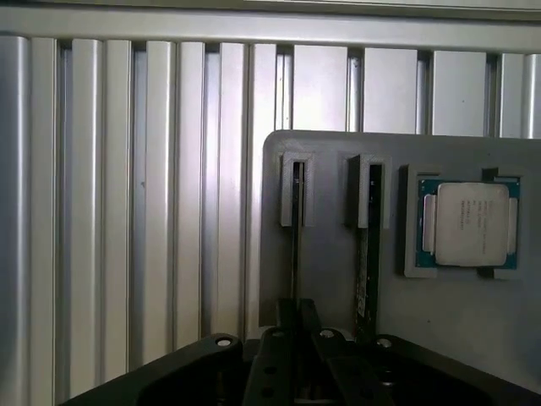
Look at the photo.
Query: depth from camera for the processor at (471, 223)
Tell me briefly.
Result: The processor at (471, 223) appears at a camera distance of 6.5 in.
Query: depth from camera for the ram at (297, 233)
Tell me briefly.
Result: The ram at (297, 233) appears at a camera distance of 6.4 in.
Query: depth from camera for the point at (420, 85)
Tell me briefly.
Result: The point at (420, 85) appears at a camera distance of 7.5 in.
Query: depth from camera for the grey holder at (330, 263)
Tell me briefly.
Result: The grey holder at (330, 263) appears at a camera distance of 7.0 in.
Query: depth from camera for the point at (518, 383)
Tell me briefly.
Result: The point at (518, 383) appears at a camera distance of 7.2 in.
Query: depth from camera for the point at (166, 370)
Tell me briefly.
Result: The point at (166, 370) appears at a camera distance of 3.3 in.
